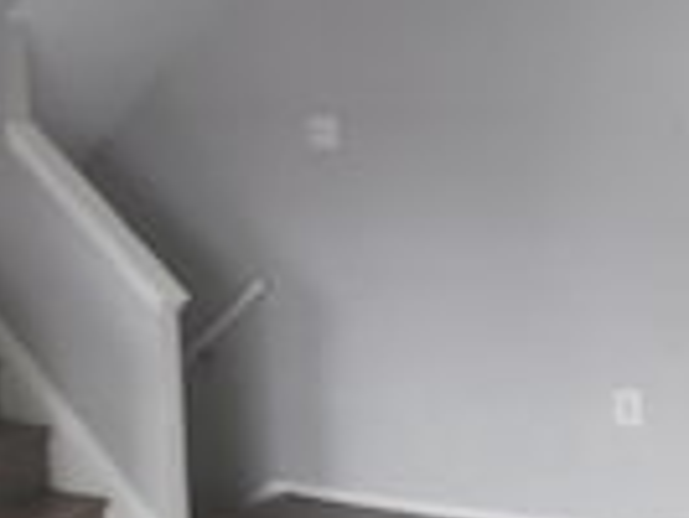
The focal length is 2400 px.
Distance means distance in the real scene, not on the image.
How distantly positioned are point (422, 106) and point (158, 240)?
100cm

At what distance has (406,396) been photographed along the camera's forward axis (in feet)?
22.6

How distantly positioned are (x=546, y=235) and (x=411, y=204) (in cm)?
43

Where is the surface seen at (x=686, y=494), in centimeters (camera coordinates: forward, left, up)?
(643, -88, -62)

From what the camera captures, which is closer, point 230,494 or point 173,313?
point 173,313

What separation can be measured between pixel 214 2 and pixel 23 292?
45.0 inches

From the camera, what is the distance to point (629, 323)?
6462 millimetres

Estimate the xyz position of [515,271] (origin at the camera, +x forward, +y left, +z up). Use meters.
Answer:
(6.63, -0.45, -0.04)

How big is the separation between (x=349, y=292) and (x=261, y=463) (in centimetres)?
62

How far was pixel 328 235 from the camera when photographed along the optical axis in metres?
6.96

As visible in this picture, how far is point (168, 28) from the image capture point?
273 inches

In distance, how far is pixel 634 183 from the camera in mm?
6411

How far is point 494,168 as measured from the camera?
6.65m

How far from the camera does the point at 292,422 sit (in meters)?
7.12

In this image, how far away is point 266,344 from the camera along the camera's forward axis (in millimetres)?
7141

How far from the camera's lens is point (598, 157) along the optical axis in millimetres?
6459

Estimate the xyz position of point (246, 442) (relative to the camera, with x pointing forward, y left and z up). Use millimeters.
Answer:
(7208, 296, -551)

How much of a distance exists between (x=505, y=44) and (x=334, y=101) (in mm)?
573

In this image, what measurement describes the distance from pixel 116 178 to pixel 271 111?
1.95ft
